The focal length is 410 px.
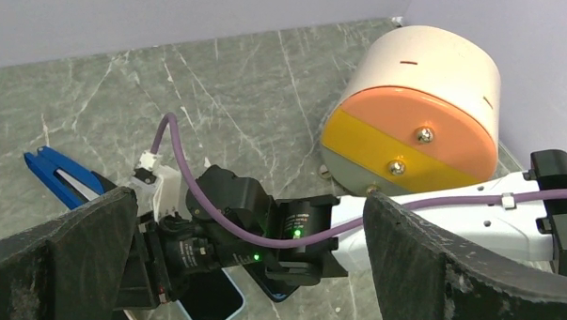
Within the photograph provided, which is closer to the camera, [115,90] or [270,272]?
[270,272]

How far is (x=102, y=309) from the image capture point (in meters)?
0.118

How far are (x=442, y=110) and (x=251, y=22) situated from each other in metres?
0.495

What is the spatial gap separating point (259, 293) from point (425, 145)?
11.78 inches

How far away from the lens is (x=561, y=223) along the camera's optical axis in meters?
0.305

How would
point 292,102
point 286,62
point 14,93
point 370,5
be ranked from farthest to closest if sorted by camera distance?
point 370,5 → point 286,62 → point 292,102 → point 14,93

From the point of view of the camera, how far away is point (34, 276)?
0.083 meters

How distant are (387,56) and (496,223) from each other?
1.024 feet

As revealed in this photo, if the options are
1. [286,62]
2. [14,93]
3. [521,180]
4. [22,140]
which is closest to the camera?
[521,180]

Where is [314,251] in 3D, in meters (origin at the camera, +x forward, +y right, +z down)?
(0.384, 0.028, 0.085)

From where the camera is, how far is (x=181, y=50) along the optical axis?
78.7 cm

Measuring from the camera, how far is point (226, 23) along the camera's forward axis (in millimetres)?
819

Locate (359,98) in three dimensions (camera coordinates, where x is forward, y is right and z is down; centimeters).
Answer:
(53.5, 9.9, -8.2)

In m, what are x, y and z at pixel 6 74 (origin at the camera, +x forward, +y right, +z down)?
(0.650, -0.465, -0.143)

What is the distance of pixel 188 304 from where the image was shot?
1.703 feet

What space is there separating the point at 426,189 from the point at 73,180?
49.9 cm

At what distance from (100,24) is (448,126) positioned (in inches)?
23.18

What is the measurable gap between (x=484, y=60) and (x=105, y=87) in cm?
60.6

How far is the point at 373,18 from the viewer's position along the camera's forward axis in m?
1.022

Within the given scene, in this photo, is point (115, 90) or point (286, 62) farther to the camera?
point (286, 62)

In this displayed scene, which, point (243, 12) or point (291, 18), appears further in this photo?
point (291, 18)

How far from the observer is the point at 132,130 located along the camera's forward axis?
654mm

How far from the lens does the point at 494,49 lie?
0.883 meters
